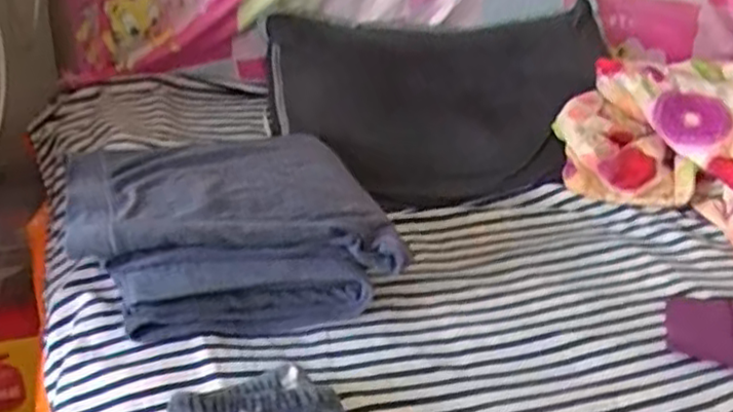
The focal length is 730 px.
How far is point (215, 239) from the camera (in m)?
0.73
